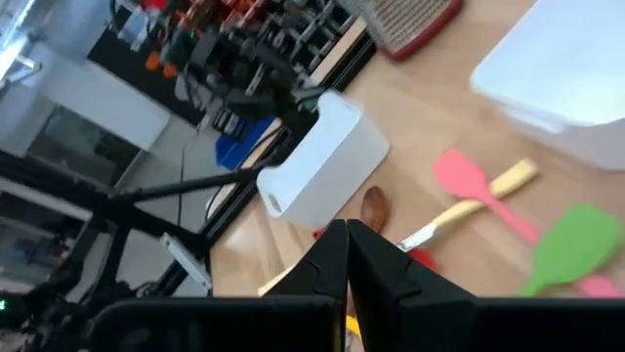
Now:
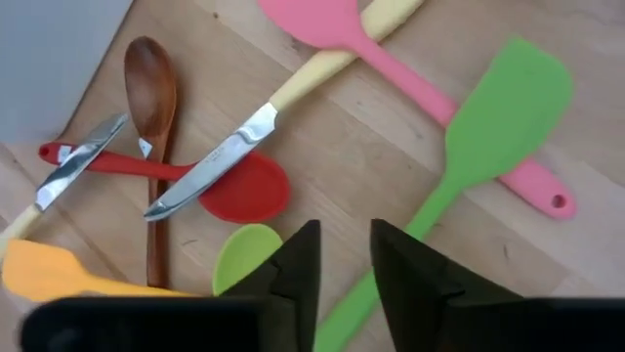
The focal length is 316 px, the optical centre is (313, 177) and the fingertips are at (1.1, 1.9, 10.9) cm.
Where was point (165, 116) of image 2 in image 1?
[376, 225]
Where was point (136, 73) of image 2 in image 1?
[368, 202]
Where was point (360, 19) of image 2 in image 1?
[488, 185]
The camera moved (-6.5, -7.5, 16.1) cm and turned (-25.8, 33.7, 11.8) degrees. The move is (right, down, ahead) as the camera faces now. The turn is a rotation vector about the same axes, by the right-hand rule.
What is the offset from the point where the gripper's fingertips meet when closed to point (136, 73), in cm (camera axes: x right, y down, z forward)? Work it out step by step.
Match in image 1: (368, 202)
Lens distortion: small, but the parallax is too slight for a reliable depth
Depth by eye ≈ 21.8 cm
Right of the camera ≈ -12.4 cm
Down from the camera ≈ -7.2 cm
Offset = (right, down, depth) - fingertips = (-12.4, -7.2, 21.8) - (1.1, 1.9, 10.9) = (-13.5, -9.1, 10.9) cm
Between the fingers? no
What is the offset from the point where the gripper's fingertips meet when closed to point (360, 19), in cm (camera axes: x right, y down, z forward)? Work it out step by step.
Match in image 1: (488, 185)
Lens distortion: small
Corrected for the turn = (488, 185) rotated by (25.8, -33.7, -11.8) degrees = (275, 22)
Disparity in x = 275 - 360 = -85 px
Pixels from centre = 275 - 313 = -38 px
Depth = (focal length * move right - pixels from centre * move ahead) / disparity = (316 * (-6.5) - (-38) * 16.1) / (-85) = (-2054 - (-611.8)) / (-85) = -1442.2 / (-85) = 17.0 cm
Right of the camera = (x - centre x) * depth / focal length = (360 - 313) * 17.0 / 316 = 2.5 cm
Down from the camera = (y - centre y) * depth / focal length = (19 - 177) * 17.0 / 316 = -8.5 cm
Offset = (right, down, depth) - fingertips = (2.5, -8.5, 17.0) - (1.1, 1.9, 10.9) = (1.4, -10.4, 6.1) cm
Between the fingers? no
